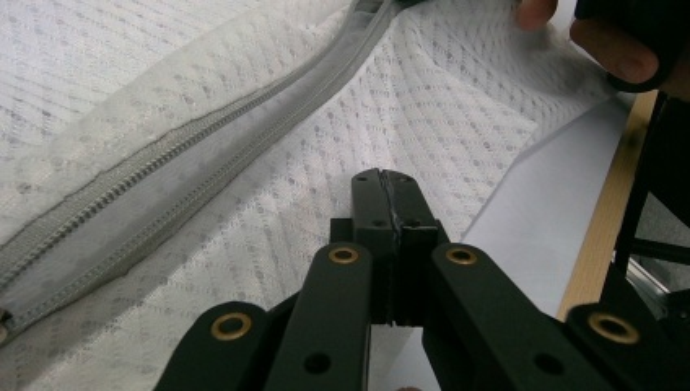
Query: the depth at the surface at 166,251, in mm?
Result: About 102 mm
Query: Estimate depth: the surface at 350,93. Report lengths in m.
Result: About 0.152 m
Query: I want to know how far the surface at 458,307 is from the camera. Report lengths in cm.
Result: About 6.2 cm
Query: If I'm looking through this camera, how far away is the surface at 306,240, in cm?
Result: About 11.8 cm
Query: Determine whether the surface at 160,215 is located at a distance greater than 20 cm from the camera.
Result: No
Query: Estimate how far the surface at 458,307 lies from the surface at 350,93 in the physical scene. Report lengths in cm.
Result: About 11.2 cm
